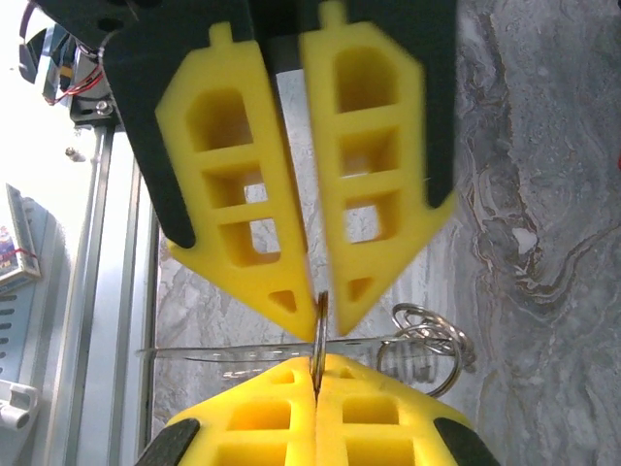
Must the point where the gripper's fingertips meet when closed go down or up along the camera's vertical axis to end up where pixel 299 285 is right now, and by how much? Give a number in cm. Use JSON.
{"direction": "up", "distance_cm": 2.5}

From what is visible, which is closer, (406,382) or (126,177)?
(406,382)

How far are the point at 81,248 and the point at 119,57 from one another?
29.4 cm

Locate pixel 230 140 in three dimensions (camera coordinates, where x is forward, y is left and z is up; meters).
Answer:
(0.081, 0.017, 0.020)

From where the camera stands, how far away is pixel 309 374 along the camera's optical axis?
0.08 metres

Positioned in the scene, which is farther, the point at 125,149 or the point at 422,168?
the point at 125,149

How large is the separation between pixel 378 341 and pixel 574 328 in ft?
0.47

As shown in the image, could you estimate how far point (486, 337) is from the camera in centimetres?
27.1

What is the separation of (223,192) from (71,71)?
405mm

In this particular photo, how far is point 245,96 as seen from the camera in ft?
0.21

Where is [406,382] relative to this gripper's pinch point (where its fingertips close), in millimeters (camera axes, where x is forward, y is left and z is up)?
(174, -66, -70)

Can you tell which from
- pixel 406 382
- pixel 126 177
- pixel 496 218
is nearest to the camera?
pixel 406 382

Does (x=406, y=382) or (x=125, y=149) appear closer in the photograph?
(x=406, y=382)

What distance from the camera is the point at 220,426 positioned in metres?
0.06

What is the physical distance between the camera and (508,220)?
0.30m

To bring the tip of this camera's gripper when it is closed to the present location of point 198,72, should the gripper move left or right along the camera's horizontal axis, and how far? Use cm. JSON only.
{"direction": "left", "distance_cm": 2.0}

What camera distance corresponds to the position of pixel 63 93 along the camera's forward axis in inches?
13.66

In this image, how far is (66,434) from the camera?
25.8cm

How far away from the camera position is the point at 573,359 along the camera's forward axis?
264 mm

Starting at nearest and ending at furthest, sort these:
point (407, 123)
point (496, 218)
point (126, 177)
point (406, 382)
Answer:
1. point (407, 123)
2. point (406, 382)
3. point (496, 218)
4. point (126, 177)

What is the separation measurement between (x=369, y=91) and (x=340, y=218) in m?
0.03

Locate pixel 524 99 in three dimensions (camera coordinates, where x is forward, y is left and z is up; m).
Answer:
(0.349, -0.197, 0.124)

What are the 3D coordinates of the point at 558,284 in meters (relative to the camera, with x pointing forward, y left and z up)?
(0.283, -0.186, -0.039)

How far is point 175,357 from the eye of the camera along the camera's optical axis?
27.4 centimetres

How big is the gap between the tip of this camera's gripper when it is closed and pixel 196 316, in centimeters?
21.2

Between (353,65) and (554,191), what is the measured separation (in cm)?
31.3

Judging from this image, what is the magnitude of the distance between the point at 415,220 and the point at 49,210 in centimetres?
35.0
